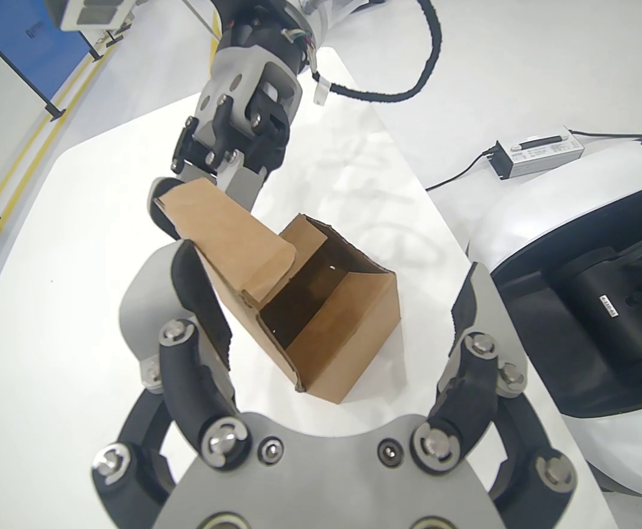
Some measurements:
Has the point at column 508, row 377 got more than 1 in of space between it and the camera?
yep
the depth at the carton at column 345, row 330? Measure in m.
0.159 m
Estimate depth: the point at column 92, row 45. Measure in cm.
328.4 cm
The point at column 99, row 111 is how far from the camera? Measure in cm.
240.9 cm
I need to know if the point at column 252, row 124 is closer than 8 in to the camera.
yep
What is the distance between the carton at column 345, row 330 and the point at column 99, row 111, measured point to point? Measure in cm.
329.5 cm
